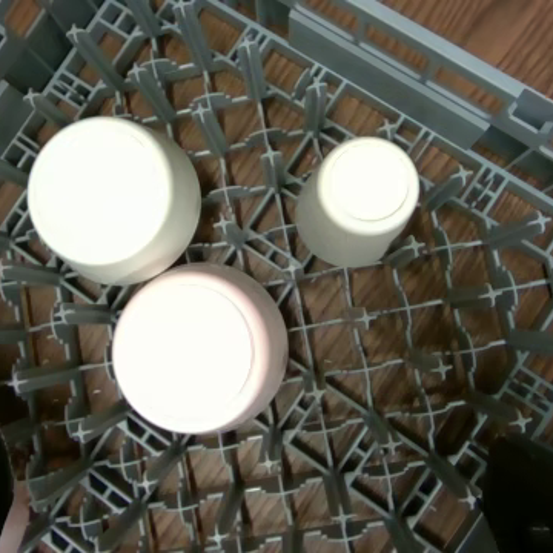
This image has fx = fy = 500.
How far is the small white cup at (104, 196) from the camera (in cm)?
32.6
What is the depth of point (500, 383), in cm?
36.2
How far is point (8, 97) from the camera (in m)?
0.381
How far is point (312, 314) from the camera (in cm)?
38.6
